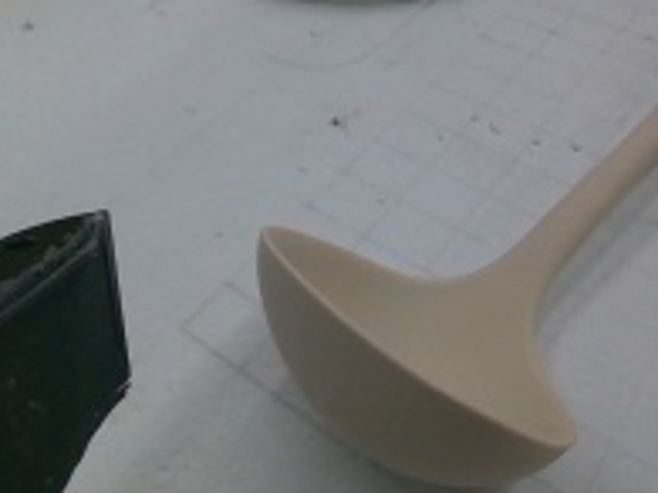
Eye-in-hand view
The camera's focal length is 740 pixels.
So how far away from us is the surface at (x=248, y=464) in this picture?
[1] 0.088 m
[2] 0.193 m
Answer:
[2] 0.193 m
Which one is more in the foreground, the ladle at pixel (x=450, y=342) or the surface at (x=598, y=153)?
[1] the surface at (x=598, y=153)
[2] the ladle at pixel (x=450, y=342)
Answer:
[2] the ladle at pixel (x=450, y=342)
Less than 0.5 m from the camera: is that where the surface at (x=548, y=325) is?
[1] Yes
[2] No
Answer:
[1] Yes
